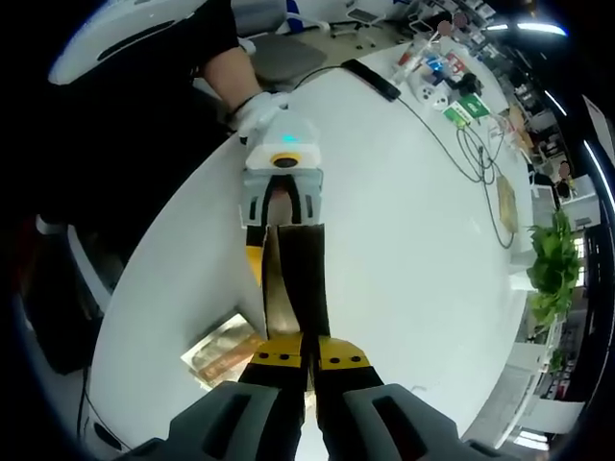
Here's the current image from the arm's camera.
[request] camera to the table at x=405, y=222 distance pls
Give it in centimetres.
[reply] 34.5 centimetres
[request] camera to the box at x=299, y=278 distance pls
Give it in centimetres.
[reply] 11.6 centimetres
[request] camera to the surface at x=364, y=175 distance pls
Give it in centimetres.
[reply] 33.5 centimetres
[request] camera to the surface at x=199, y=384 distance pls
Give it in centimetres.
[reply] 20.7 centimetres
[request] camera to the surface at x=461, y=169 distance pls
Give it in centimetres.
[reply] 43.9 centimetres
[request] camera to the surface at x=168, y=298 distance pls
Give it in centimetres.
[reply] 22.0 centimetres
